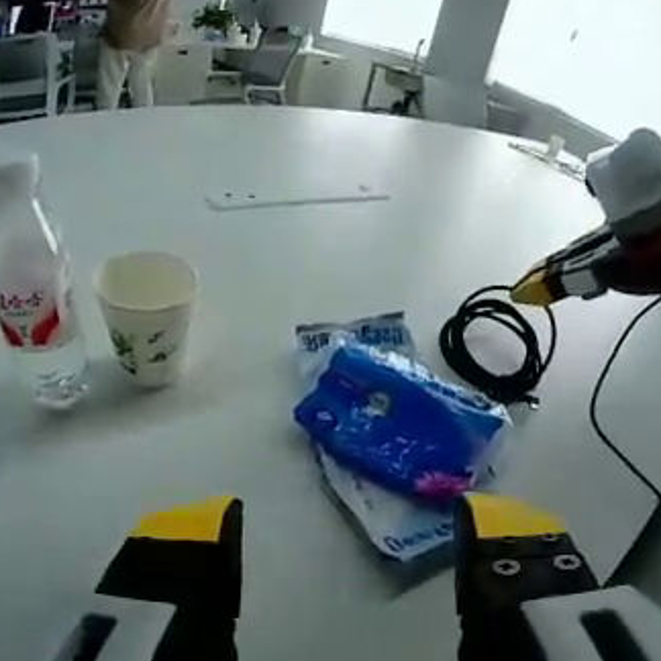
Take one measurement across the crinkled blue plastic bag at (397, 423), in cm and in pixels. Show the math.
Physical span ≈ 13.0 cm
Edges: (316, 383), (484, 467)
Apparent span = √((484 − 316)² + (467 − 383)²) = 188 px
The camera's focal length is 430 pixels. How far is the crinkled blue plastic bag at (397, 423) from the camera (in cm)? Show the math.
Distance from the camera = focal length × physical span / apparent span = 430 × 13.0 / 188 = 29.7 cm
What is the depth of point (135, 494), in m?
0.223
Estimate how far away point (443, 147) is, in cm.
110.0
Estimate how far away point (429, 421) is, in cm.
28.7
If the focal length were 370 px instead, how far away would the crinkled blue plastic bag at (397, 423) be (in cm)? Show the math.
Distance from the camera = focal length × physical span / apparent span = 370 × 13.0 / 188 = 25.6 cm
